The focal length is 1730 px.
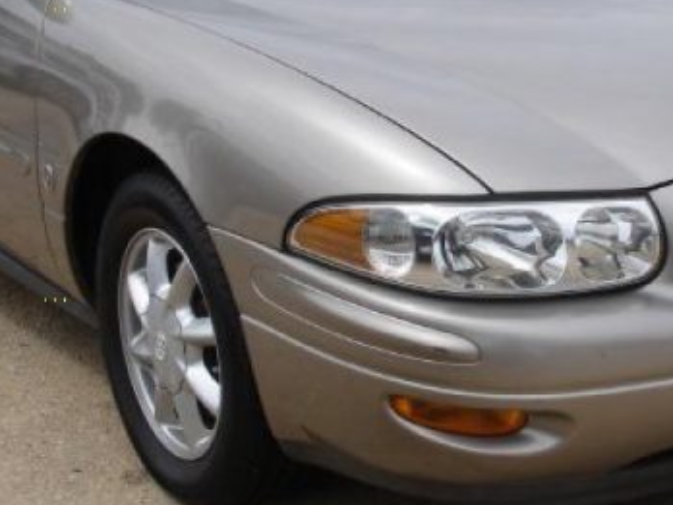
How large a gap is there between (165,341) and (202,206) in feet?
1.41

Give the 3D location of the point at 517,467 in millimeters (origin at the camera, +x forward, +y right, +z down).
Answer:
(2965, 309, 367)

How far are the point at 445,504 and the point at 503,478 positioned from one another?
15.2 inches

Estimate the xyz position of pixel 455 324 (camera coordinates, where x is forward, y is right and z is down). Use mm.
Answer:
(2893, 199, 119)

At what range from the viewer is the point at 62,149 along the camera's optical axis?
12.7ft

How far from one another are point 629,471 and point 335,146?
0.77 meters

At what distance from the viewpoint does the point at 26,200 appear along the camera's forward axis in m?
4.15

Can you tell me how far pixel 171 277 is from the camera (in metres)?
3.65

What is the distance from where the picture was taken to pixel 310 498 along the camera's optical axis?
147 inches

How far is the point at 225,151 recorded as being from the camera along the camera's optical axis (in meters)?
3.29

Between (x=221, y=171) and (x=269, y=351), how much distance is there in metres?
0.36

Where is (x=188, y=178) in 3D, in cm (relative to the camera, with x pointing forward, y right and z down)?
(338, -29, -14)

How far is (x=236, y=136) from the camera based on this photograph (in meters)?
3.28

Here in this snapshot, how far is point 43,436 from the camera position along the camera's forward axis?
13.7 feet

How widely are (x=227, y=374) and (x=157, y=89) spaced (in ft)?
2.00

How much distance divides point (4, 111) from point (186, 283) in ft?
2.92

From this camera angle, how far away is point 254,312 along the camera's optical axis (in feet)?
10.6

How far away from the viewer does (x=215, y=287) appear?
10.9ft
